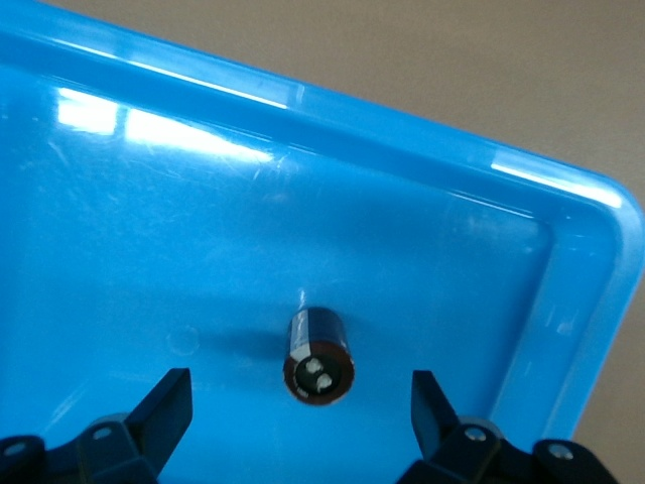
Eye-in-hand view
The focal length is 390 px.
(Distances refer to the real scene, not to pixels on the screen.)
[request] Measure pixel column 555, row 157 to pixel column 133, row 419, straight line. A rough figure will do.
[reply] Approximately 21 cm
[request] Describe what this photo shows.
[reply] A shiny blue plastic tray sits on a plain tan surface, with bright light reflecting off it. A small dark cylindrical capacitor with a brown end lies in the tray. Two black gripper fingers reach in from the bottom corners.
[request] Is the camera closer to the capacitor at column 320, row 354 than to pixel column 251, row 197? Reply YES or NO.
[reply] YES
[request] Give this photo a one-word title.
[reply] Capacitor
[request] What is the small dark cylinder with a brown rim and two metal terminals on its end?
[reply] It looks like an electrolytic capacitor.
